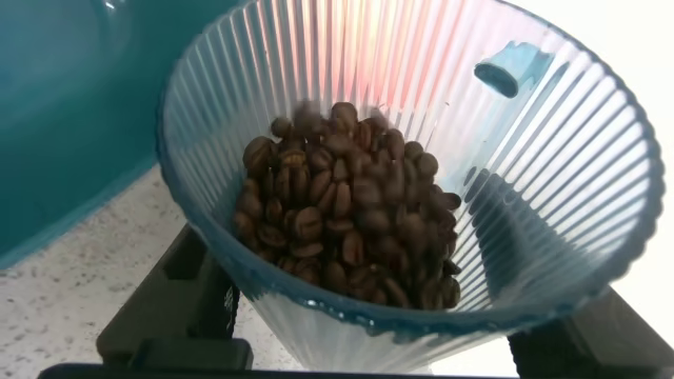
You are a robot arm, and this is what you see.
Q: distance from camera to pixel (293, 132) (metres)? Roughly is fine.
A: That's 0.12 m.
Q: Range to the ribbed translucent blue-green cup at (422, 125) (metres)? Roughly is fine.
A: It's roughly 0.14 m from the lens.
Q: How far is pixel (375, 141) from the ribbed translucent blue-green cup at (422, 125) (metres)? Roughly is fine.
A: Roughly 0.02 m in a straight line.
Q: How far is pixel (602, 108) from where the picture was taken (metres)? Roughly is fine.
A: Approximately 0.09 m.
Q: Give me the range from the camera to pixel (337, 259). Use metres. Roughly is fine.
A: The camera is 0.11 m from pixel (337, 259).
